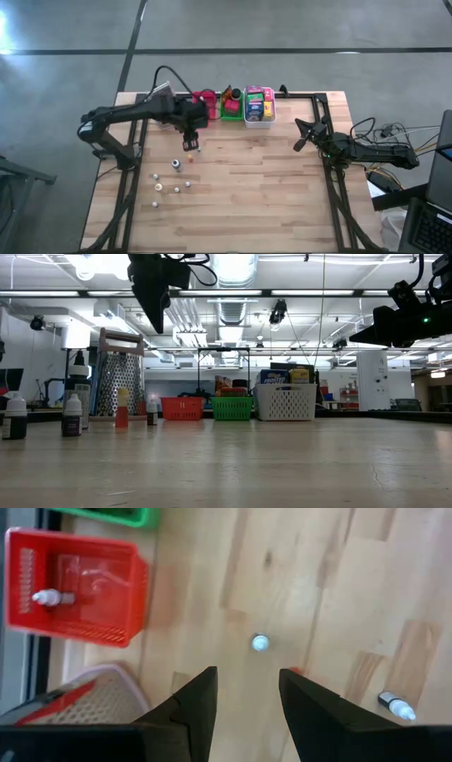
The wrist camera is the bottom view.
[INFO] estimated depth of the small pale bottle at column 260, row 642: 25.4 cm
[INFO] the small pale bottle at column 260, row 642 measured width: 2.1 cm
